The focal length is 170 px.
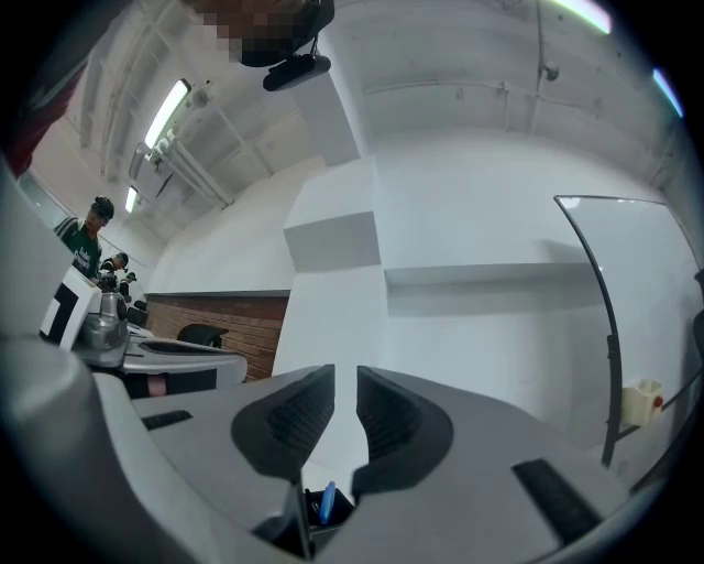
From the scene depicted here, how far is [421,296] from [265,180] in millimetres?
2246

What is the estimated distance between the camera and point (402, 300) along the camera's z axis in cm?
72.0

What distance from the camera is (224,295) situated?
106.5 cm

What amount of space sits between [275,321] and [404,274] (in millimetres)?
746

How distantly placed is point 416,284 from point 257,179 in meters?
2.358

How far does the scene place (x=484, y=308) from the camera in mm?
581

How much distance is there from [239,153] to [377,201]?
2.121m

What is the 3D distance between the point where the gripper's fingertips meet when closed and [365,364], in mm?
425

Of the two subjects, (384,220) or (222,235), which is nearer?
(384,220)

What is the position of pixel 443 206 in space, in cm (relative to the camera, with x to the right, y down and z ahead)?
(45.1, -36.8, 70.4)

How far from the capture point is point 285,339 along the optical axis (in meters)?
0.613

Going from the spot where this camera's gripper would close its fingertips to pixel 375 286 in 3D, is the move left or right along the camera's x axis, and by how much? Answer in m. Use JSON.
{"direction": "right", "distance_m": 0.096}

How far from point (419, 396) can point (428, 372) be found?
0.629m

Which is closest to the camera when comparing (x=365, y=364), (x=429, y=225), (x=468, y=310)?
(x=365, y=364)

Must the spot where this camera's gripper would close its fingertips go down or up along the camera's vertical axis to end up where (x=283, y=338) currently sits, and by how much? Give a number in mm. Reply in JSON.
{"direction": "down", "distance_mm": 171}

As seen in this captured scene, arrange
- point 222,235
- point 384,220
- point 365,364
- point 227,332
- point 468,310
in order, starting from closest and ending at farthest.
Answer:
point 365,364
point 227,332
point 468,310
point 384,220
point 222,235

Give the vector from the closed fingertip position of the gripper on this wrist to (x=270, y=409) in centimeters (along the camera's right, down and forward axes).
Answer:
(-2.4, -0.4, -5.5)

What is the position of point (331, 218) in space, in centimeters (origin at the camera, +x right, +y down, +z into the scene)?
(-7.3, -24.3, 60.8)

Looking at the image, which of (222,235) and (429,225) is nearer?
(429,225)

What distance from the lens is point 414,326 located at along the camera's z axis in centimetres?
65.3

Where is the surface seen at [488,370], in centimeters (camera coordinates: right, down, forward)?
(52.3, 33.3, 47.8)

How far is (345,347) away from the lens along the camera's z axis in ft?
1.718

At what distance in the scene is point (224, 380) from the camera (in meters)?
0.096

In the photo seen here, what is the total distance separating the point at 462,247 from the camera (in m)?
0.580

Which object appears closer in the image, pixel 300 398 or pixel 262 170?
pixel 300 398

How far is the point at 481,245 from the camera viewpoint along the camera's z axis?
55.8cm

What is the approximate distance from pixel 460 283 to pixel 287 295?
862mm
